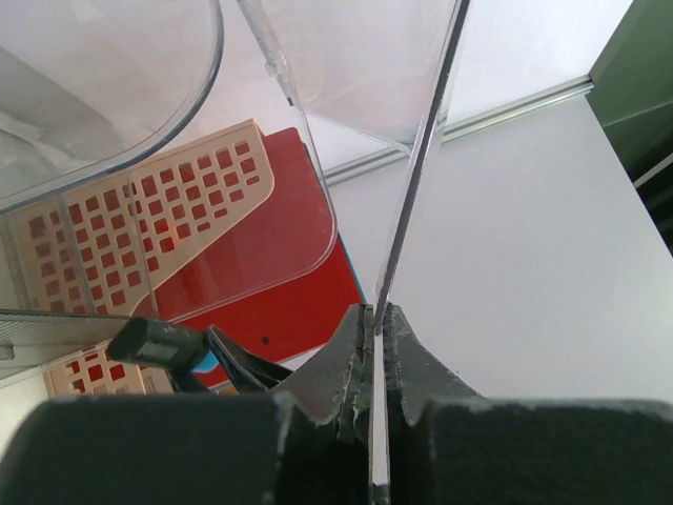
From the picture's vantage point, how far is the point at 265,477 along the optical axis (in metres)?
0.031

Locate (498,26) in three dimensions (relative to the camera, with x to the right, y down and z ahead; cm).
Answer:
(26.8, -37.2, 72.8)

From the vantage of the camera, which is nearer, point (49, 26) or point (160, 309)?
point (49, 26)

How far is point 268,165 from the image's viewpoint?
0.470 meters

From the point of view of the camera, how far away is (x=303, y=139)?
0.486 metres

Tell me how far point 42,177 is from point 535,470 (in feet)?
1.534

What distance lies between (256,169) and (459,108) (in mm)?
603

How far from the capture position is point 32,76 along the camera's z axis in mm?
338

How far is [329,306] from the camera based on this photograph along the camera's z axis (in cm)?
49.4

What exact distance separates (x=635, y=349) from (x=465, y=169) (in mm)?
496

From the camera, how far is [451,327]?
2.897 feet

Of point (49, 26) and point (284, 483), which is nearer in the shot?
point (284, 483)

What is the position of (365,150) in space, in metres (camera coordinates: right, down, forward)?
(0.063, -0.213, 0.963)

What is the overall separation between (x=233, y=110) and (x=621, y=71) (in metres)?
1.134

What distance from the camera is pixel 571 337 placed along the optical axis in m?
0.851

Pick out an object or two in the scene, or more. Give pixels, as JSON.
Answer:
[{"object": "thin clear panel", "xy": [426, 157]}]

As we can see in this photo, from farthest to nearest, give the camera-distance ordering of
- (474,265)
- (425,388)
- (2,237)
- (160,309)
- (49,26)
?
(474,265) → (160,309) → (2,237) → (49,26) → (425,388)

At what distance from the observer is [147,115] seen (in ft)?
1.361
